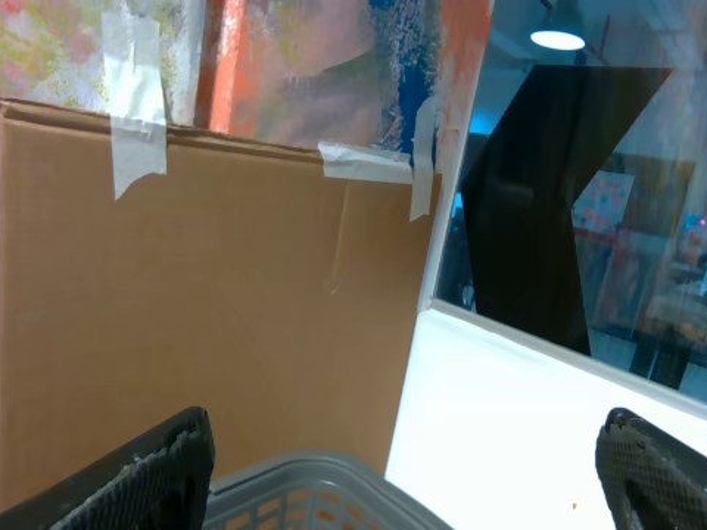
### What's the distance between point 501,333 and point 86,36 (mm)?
670

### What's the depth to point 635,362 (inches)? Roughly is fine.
25

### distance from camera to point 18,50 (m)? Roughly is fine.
0.40

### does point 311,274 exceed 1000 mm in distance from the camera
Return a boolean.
False

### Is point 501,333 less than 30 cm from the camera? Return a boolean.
False

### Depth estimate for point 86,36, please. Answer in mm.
423

